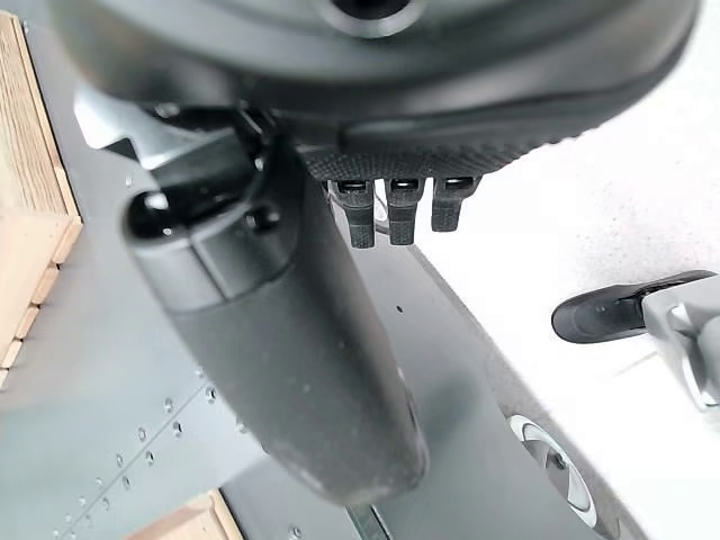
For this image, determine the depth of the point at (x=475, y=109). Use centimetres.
Approx. 4.8 centimetres.
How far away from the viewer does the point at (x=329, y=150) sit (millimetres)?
Approx. 62 millimetres.
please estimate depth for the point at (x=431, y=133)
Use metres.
Approx. 0.054 metres.
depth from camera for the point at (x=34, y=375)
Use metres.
Approx. 0.328 metres.
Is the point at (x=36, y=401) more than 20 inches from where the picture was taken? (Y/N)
N.
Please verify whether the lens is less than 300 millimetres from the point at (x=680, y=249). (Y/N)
N.
